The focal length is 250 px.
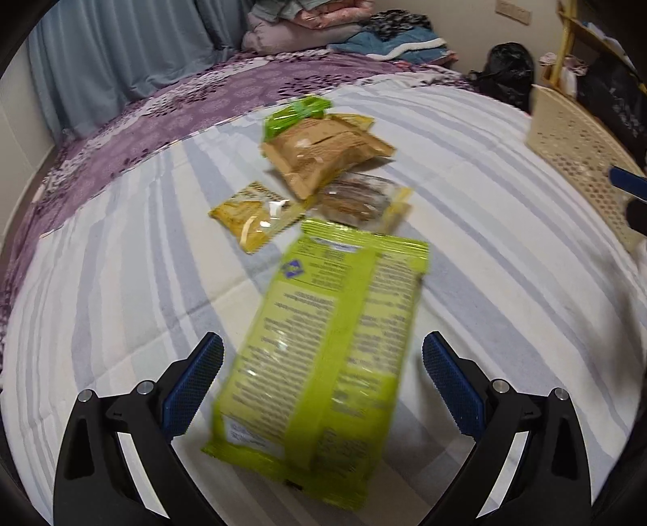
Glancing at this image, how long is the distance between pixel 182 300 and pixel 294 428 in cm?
12.0

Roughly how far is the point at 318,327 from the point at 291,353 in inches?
0.64

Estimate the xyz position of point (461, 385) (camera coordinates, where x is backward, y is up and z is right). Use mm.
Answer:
(-71, -43, 50)

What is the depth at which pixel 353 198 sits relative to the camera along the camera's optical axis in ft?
0.54

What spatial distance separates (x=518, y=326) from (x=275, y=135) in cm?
24.5

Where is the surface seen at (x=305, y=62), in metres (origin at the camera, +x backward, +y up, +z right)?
(-0.763, 0.822, -0.063)

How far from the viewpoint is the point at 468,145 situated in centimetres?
24.4

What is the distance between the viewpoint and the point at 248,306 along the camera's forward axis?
15.0cm

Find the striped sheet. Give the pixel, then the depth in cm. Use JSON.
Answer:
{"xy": [485, 259], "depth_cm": 15.5}

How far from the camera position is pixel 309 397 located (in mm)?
87

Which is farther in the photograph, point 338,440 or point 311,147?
point 311,147

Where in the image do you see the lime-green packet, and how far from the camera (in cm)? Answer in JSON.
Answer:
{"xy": [323, 347], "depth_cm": 9.8}

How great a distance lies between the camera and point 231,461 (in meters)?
0.08

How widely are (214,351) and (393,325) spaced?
0.08 m

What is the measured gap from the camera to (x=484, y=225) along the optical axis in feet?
0.56

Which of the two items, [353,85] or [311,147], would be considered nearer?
[311,147]

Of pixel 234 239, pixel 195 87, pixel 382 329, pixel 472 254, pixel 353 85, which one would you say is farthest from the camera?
pixel 195 87

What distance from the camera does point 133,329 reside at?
0.14 meters

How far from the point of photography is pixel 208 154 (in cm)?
29.7
